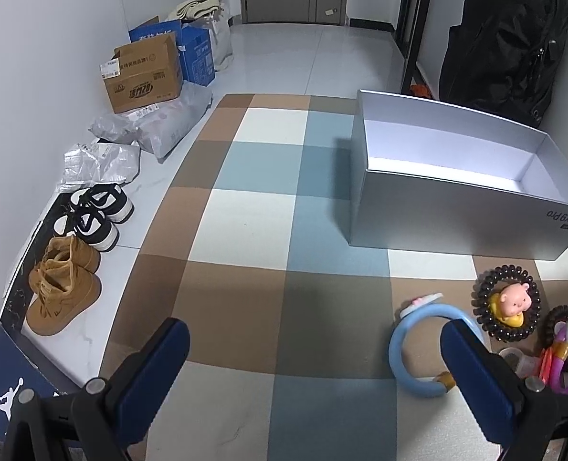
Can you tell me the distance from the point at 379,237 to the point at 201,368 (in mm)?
128

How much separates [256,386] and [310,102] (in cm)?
27.6

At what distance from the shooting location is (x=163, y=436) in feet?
0.38

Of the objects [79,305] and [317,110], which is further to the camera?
[79,305]

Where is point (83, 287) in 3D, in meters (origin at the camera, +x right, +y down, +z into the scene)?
(-0.487, 0.130, 0.579)

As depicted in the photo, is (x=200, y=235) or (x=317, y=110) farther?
(x=317, y=110)

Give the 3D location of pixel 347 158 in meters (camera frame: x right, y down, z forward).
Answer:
(0.052, -0.061, 0.237)

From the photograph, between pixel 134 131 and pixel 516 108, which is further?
pixel 134 131

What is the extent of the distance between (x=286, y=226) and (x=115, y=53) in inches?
44.05

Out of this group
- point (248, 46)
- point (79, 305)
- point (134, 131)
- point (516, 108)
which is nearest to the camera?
point (516, 108)

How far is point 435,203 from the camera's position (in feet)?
0.47

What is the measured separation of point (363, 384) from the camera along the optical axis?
0.13 m

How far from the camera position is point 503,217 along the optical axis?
139 mm

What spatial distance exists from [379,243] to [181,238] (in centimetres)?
13.0

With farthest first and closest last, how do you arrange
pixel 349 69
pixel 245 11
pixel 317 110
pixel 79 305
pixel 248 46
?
pixel 245 11 > pixel 248 46 > pixel 349 69 > pixel 79 305 > pixel 317 110

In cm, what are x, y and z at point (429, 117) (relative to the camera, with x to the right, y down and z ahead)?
(11.0, -8.9, 19.5)

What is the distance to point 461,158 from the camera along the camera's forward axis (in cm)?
21.5

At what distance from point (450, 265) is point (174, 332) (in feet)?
0.55

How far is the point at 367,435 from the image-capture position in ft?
0.37

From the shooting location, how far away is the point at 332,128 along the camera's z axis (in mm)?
265

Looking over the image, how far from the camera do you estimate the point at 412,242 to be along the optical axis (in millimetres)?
171

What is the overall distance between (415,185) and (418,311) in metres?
0.07

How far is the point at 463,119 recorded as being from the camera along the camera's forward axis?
18.8 centimetres
